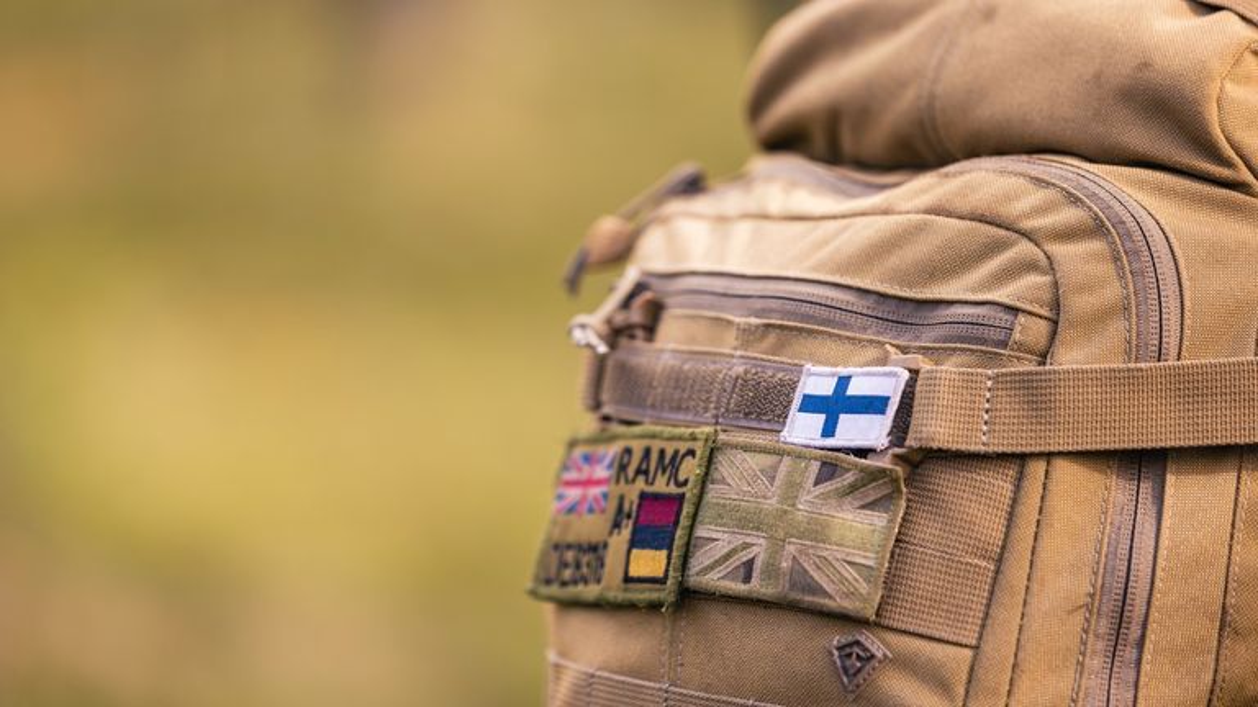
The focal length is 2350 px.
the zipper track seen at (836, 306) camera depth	76 centimetres
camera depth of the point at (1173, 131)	71 centimetres
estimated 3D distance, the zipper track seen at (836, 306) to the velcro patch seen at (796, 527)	8 centimetres
